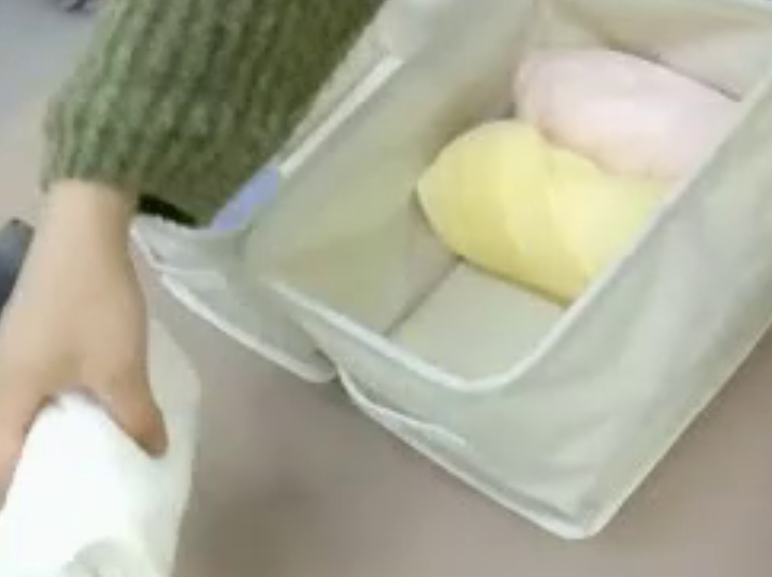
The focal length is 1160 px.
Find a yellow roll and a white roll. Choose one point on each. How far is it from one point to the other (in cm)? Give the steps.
Yellow roll: pixel (524, 208), depth ≈ 67.0 cm
White roll: pixel (78, 549), depth ≈ 48.7 cm
Offset across the image ≈ 28.2 cm
Depth offset = 67.0 − 48.7 = 18.3 cm
Total distance = √(offset across the image² + depth offset²) = √(28.2² + 18.3²) = 33.6 cm
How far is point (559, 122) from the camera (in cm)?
69.3
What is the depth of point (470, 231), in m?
0.71
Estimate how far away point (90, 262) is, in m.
0.52
